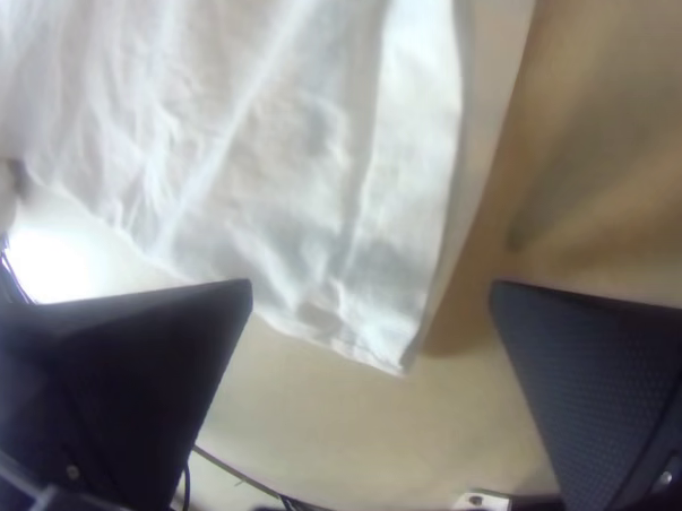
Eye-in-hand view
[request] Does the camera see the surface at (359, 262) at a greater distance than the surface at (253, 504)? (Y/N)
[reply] N
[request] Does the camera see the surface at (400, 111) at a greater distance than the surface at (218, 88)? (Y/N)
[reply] N
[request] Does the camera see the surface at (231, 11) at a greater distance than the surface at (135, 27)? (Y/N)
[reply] N
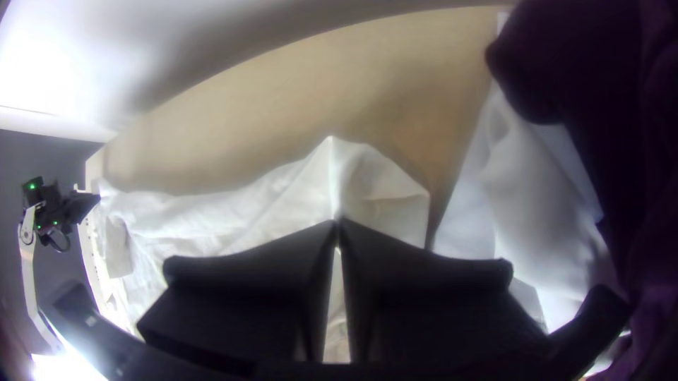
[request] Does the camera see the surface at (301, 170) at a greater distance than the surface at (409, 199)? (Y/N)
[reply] Y
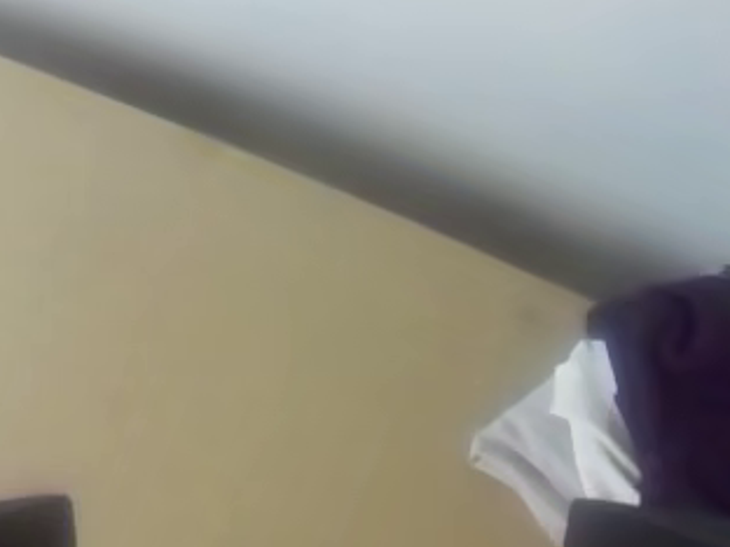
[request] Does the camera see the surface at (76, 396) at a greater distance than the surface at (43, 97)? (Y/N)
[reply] N
